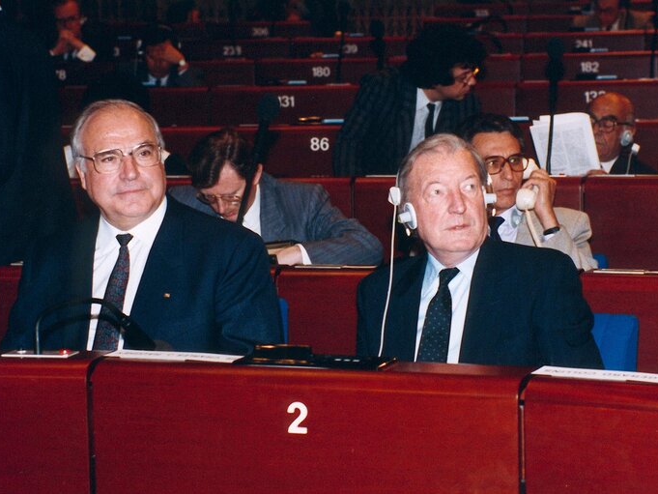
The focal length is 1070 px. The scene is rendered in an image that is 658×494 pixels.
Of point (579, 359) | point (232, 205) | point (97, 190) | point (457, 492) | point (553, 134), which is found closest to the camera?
point (457, 492)

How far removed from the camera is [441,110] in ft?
16.7

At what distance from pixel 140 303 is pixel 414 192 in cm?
72

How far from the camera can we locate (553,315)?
2.32m

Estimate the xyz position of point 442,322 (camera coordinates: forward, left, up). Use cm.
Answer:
(243, -26, -17)

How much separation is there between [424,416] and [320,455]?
0.49 ft

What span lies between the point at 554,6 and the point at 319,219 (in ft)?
29.3

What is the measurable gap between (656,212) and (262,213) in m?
1.51

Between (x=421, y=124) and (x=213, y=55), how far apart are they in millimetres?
5913

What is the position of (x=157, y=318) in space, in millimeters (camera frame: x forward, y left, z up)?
(2446, 394, -164)

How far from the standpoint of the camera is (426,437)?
51.9 inches

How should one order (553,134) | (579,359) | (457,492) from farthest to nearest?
(553,134) → (579,359) → (457,492)

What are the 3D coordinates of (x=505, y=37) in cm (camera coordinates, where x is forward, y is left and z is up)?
(1015, -168, 199)

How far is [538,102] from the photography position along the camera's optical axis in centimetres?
717

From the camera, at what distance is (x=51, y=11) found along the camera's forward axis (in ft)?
31.3

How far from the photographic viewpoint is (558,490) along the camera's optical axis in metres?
1.26

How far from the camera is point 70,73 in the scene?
912 centimetres

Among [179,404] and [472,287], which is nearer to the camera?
[179,404]

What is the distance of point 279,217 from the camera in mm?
3975

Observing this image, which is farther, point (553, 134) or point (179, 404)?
point (553, 134)

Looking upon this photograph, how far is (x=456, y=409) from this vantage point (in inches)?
51.4

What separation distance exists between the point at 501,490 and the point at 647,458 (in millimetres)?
180
